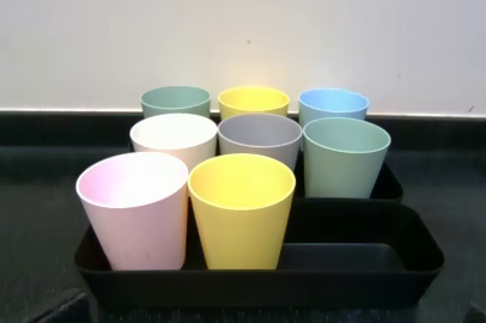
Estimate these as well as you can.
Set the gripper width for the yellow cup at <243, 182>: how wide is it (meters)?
0.062
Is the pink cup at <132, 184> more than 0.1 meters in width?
Nope.
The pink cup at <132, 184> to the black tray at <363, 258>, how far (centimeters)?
20.0
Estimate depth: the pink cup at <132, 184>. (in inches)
11.5
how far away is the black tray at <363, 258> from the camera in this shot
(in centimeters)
33.4
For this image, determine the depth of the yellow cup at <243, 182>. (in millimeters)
300
